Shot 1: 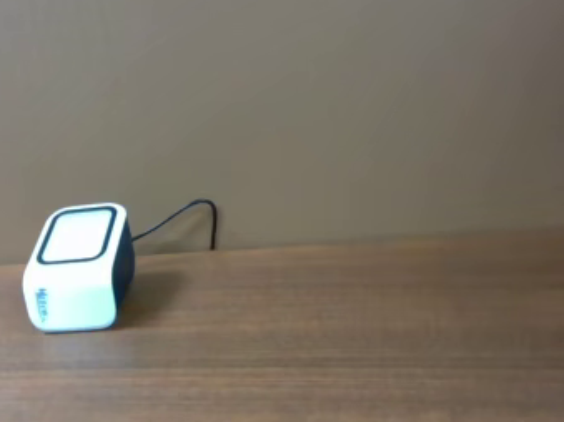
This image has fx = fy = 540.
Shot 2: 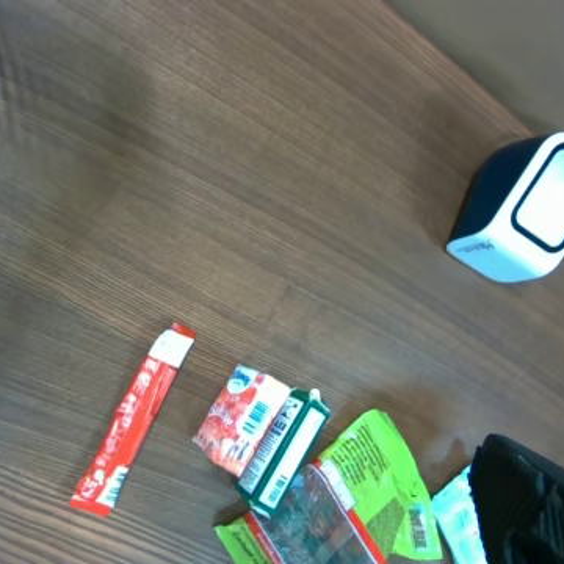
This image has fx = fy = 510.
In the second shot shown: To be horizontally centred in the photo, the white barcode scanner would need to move left.
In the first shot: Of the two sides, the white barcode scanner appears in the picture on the left.
